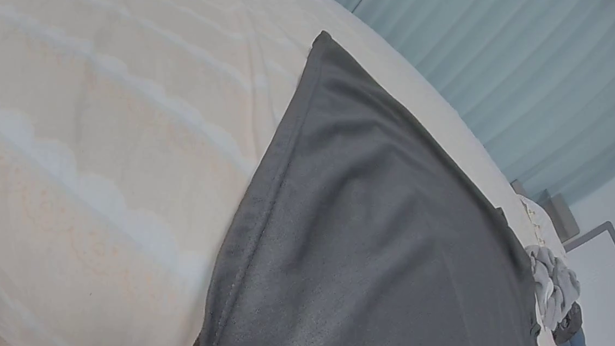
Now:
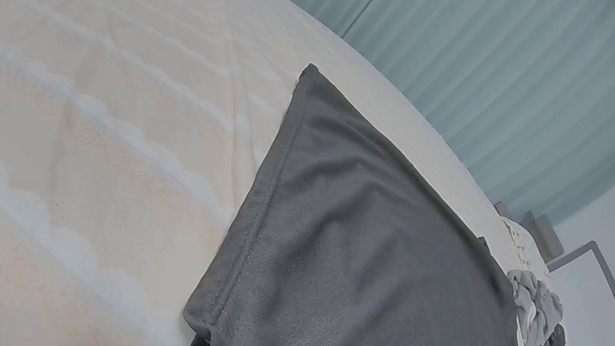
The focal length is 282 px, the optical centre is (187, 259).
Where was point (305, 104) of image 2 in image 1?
[320, 68]
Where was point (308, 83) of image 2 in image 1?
[322, 48]
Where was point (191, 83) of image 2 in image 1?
[207, 46]
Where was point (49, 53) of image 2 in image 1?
[66, 20]
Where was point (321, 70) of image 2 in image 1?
[334, 37]
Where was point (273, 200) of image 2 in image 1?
[295, 153]
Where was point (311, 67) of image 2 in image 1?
[324, 34]
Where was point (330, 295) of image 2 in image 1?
[355, 246]
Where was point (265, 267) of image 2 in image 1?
[291, 214]
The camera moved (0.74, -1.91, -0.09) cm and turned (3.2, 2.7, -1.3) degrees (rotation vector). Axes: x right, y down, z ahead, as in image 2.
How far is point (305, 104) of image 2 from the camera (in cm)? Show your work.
In image 1: (320, 68)
Lens distortion: too large to triangulate
Estimated depth: about 26.7 cm
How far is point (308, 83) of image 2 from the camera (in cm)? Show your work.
In image 1: (322, 48)
Lens distortion: too large to triangulate
Estimated depth: about 29.8 cm
